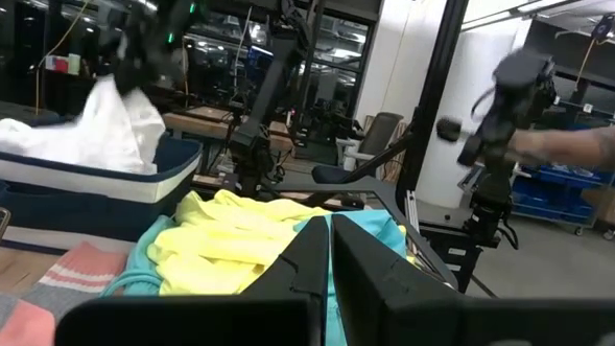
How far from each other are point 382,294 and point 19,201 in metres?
0.46

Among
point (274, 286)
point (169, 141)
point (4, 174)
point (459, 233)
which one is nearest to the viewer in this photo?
point (274, 286)

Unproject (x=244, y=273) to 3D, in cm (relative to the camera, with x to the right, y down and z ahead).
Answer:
(-6.4, 10.2, 34.1)

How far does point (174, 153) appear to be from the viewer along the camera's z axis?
0.65 m

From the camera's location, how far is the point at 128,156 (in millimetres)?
459

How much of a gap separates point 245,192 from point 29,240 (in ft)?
1.37

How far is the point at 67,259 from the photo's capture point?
403 mm

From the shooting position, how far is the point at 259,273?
348mm

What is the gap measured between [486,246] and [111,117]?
895mm

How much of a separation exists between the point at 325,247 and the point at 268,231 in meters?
0.34

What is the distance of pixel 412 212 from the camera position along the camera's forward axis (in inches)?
30.81

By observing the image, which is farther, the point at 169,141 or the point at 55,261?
the point at 169,141

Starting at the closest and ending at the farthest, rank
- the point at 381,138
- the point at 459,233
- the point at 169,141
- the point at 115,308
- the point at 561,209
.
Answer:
1. the point at 115,308
2. the point at 169,141
3. the point at 459,233
4. the point at 381,138
5. the point at 561,209

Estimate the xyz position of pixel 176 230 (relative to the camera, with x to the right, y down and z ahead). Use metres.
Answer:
(-0.152, 0.067, 0.389)

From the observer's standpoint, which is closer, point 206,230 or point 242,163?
point 206,230

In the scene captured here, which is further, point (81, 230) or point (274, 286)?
point (81, 230)

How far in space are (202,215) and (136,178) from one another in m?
0.10

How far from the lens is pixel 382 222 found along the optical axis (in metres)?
0.47

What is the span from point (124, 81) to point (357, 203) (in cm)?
54.2

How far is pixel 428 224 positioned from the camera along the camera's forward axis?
896mm

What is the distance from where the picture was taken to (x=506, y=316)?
0.118 feet

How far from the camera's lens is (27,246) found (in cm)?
39.9

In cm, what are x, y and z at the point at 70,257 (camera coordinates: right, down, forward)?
(-29.1, 10.4, 40.4)
